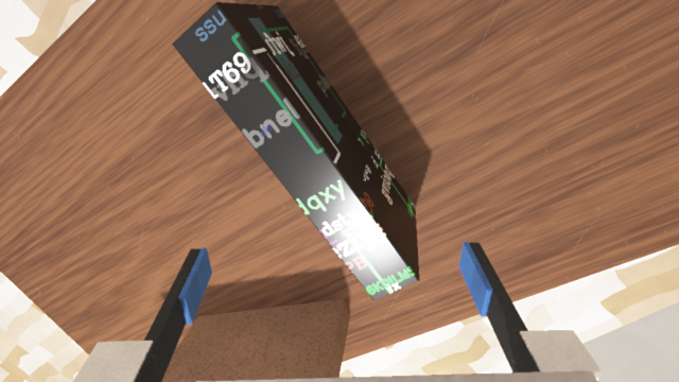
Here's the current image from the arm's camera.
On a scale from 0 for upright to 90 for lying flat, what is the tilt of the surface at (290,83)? 0 deg
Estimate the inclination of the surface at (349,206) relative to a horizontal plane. 0 deg
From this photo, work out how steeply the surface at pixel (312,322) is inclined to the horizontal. 90 deg
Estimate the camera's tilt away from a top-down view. 26 deg
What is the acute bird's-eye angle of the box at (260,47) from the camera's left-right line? 54 deg
